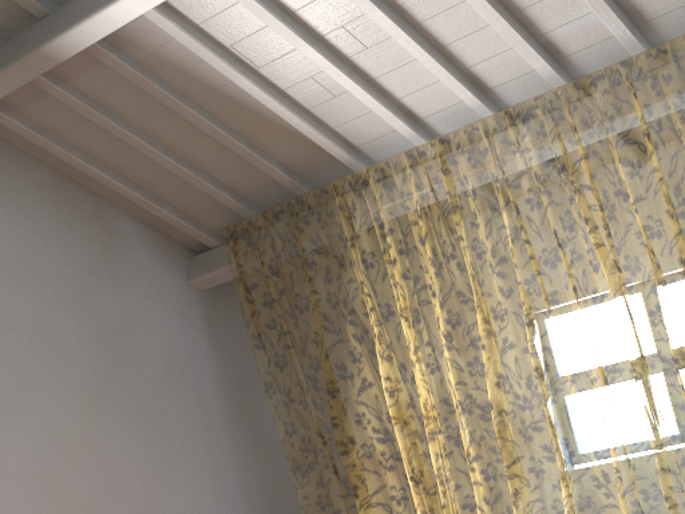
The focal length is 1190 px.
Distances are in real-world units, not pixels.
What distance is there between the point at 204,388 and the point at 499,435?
1594cm

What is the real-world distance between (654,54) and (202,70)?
832cm

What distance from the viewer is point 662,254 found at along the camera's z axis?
44.1 ft

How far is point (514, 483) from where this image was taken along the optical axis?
22230 mm

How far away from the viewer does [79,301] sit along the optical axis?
6.81 meters

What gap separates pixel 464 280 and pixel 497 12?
10293mm

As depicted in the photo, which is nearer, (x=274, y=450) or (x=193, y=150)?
(x=193, y=150)

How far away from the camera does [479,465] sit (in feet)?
50.1

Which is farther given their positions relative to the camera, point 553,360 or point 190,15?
point 553,360

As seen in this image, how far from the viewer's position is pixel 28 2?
563 centimetres

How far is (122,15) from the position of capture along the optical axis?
17.7 feet

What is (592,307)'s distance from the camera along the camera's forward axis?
14.4 metres

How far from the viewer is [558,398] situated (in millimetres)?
14644

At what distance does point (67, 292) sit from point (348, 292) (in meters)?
10.4

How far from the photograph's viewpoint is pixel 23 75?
5790 millimetres

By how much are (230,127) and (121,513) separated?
7.30ft

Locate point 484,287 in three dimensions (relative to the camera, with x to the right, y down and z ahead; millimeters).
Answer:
(1848, 393, 15361)

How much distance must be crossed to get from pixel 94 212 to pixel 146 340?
82 centimetres

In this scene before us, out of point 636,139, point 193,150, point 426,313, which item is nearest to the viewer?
point 193,150

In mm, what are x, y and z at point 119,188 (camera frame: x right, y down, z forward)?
(-1297, -398, 6974)

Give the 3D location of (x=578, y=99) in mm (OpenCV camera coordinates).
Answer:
(2763, -1831, 13988)

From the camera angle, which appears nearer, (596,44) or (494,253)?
(596,44)

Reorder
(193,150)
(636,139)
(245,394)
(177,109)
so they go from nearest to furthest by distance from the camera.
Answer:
(177,109) → (193,150) → (245,394) → (636,139)
